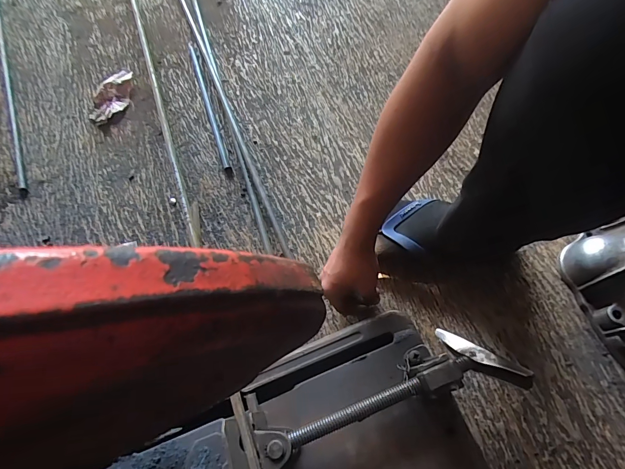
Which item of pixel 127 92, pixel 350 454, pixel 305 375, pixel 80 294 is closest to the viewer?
pixel 80 294

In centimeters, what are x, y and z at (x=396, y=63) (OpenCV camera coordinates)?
(17.7, -36.1, 75.3)

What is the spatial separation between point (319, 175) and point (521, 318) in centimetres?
39.1

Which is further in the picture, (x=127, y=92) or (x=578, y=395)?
(x=127, y=92)

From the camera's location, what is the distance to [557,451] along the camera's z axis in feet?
1.47

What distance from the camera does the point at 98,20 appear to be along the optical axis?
827 millimetres

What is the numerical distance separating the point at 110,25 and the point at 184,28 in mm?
181

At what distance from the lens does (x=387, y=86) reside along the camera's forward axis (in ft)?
2.40

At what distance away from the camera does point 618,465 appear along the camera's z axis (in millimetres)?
440

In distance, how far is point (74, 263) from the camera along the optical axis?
6.5 centimetres

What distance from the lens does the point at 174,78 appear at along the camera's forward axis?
29.10 inches

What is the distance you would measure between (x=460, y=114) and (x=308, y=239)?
30.9 centimetres

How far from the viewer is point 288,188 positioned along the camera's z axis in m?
0.63

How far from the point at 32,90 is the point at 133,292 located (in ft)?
3.00

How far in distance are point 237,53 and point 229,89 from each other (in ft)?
0.35

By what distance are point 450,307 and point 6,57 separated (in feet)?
3.40

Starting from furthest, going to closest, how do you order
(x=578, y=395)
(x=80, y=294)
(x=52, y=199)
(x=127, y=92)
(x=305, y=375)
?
(x=127, y=92), (x=52, y=199), (x=578, y=395), (x=305, y=375), (x=80, y=294)

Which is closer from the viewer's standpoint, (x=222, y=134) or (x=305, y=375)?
(x=305, y=375)

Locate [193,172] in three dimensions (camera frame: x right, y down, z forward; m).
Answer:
(-0.215, -0.113, 0.641)

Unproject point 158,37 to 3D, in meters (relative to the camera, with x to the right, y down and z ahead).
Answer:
(-0.341, -0.435, 0.787)

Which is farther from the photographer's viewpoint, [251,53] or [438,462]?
[251,53]

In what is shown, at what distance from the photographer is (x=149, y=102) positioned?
70.4 cm

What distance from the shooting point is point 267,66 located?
75.8 cm
